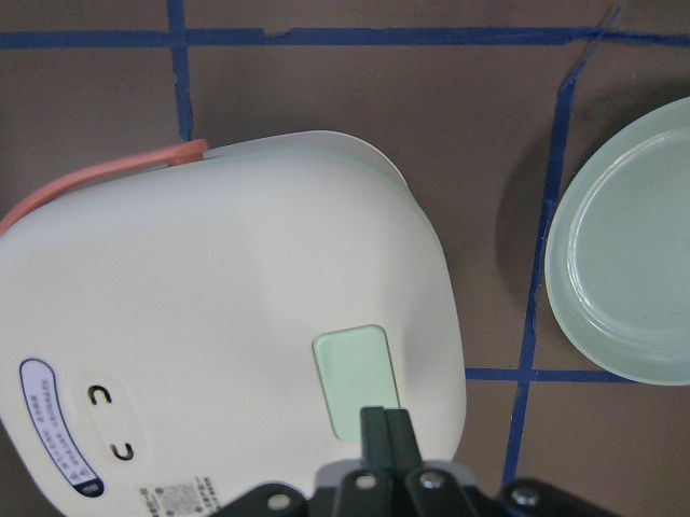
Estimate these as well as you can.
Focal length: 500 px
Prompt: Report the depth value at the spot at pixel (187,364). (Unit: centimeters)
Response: Somewhere near 17.6 centimeters.

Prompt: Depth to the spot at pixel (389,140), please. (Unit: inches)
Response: Maybe 12.9 inches.

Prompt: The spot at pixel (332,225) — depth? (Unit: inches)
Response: Estimated at 6.5 inches.

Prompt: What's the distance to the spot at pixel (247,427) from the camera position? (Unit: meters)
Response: 0.183 meters from the camera.

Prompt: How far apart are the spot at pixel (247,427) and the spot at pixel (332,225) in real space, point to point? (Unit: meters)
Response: Approximately 0.082 meters.

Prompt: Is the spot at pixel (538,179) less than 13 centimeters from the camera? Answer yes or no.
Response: No

